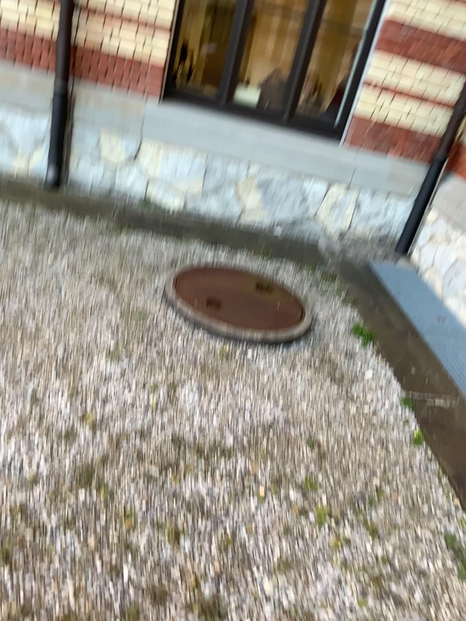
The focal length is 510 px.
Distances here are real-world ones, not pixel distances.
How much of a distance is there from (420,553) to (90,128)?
3.90 m

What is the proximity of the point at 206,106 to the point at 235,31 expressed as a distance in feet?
2.15

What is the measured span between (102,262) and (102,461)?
72.8 inches

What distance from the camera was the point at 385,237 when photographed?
4891 millimetres

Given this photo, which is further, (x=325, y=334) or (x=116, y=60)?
(x=116, y=60)

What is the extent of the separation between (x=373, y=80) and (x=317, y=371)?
2.85m

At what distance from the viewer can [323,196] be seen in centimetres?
476

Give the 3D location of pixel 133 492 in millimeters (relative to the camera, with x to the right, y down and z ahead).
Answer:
(-362, 693, 1880)

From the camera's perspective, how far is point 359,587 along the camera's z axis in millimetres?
1740

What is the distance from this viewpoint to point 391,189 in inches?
187

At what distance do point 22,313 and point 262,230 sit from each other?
2.58 meters

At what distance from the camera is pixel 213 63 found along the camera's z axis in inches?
178

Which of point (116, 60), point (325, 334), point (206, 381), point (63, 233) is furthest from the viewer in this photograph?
point (116, 60)

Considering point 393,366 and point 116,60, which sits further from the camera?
point 116,60

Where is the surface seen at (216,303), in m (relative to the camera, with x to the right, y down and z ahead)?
(-0.10, 0.00, 3.22)

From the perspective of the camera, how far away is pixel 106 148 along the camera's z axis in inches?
173

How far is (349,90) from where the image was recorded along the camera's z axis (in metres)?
4.52

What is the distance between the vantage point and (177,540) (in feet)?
5.71

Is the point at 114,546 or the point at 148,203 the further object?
the point at 148,203

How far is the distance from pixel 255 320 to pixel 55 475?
1.57 meters

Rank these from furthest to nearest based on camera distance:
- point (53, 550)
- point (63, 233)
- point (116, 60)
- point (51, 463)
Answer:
point (116, 60), point (63, 233), point (51, 463), point (53, 550)

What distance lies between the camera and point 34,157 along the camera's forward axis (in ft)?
14.5

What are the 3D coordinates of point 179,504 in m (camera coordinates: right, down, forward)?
(-0.19, 0.73, 1.87)
